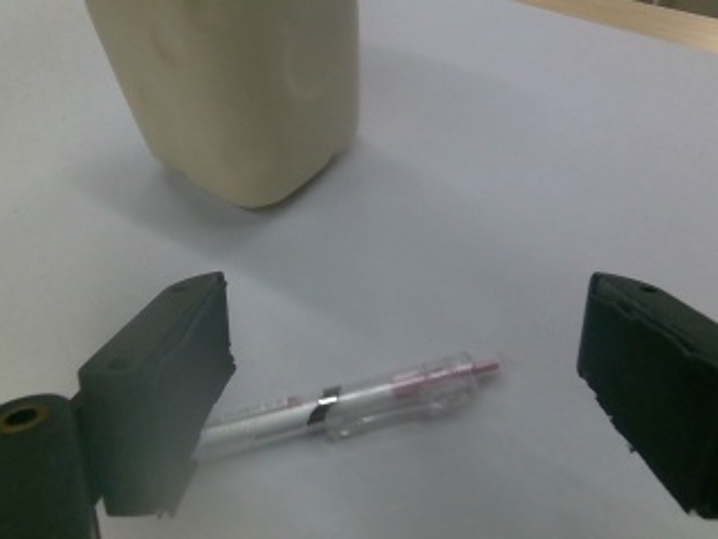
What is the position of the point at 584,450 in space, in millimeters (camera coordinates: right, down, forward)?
(69, 55, 148)

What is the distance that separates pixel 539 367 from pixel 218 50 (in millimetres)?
146

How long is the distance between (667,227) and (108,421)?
0.218 meters

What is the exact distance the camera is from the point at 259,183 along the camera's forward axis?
194 millimetres

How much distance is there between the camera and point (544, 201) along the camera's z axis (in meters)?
0.215

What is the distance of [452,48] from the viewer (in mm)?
299

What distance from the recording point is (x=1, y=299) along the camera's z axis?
18.7 centimetres

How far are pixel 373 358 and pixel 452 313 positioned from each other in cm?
3.5

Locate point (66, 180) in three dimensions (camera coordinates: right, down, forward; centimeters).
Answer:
(-13.9, -4.2, 22.9)

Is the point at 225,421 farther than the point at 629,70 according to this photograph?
No

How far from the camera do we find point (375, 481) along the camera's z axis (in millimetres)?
144

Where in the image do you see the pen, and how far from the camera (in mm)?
(346,405), 150 mm

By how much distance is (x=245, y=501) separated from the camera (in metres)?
0.141

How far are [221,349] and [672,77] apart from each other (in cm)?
30.0

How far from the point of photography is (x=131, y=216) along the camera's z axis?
0.214m

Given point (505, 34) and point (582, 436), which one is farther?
point (505, 34)

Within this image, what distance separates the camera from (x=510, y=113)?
0.256 metres

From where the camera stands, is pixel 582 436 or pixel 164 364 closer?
pixel 164 364
